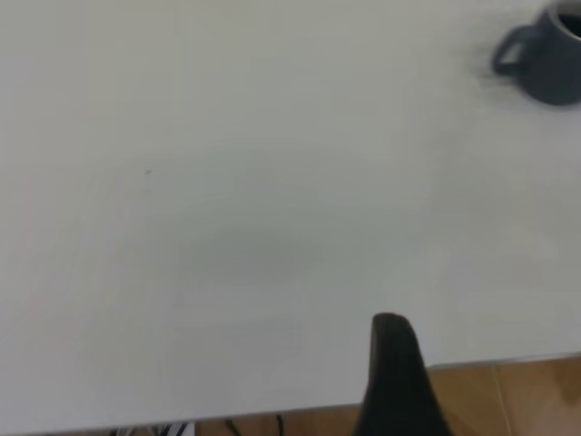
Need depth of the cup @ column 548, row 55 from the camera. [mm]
541 millimetres
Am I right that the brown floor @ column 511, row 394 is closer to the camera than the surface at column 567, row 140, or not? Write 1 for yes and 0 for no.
0
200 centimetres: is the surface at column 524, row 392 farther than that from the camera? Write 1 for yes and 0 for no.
0
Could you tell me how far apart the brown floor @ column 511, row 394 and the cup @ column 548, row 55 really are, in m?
1.001 metres
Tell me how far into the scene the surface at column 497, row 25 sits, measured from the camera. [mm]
639 millimetres
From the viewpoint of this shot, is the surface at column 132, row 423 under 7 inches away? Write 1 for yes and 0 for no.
0
